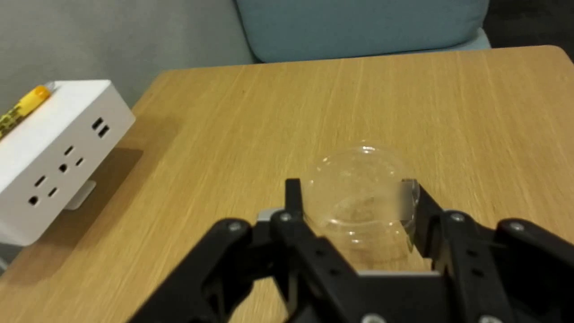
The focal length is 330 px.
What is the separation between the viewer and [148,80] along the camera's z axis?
1.893 ft

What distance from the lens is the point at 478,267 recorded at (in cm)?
9.0

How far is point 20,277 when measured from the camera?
0.891 ft

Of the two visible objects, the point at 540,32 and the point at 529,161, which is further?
the point at 540,32

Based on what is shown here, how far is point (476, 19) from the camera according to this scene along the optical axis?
2.697 ft

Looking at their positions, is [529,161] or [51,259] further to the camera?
[51,259]

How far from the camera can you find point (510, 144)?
26.8 centimetres

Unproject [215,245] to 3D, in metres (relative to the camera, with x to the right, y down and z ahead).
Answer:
(-0.024, 0.027, 0.106)

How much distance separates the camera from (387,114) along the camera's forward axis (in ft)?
1.06

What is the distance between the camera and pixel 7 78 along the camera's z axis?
14.65 inches

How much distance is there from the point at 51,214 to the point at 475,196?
0.32m

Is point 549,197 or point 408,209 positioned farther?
point 549,197

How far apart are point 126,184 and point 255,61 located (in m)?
0.74

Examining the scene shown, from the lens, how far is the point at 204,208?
28.6cm

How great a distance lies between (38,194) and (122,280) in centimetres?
8.7

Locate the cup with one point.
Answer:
(354,172)

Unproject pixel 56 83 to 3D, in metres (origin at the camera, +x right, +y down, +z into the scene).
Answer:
(-0.218, -0.074, 0.308)

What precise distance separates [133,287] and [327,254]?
20.8cm
